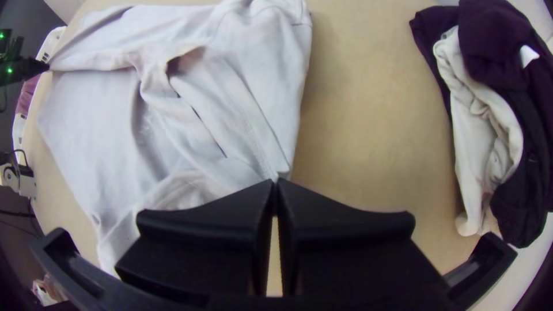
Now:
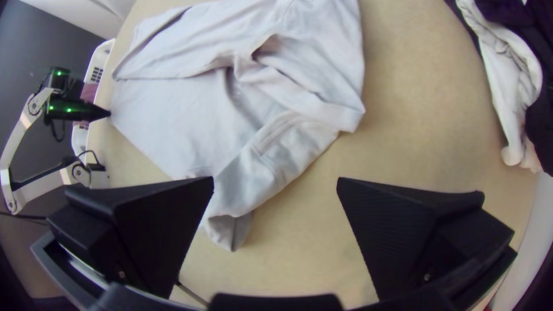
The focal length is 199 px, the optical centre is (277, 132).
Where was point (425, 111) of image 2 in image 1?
[370, 180]
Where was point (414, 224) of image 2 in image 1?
on the gripper
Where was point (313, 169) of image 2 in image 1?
hidden
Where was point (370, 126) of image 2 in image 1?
hidden
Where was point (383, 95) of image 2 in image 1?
[318, 159]
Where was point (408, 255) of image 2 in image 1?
on the gripper
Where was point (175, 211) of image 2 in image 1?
on the gripper
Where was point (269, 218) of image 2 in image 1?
hidden
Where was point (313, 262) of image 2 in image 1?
out of view
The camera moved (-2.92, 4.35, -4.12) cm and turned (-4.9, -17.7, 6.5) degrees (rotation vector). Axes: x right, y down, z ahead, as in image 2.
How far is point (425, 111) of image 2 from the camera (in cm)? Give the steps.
Match in image 1: (370, 180)
Lens distortion: too large to triangulate
Depth by eye ≈ 17.7 cm
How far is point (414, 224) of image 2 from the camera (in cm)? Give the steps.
Match in image 1: it moves with the camera, so can't triangulate
Depth by eye ≈ 4.5 cm
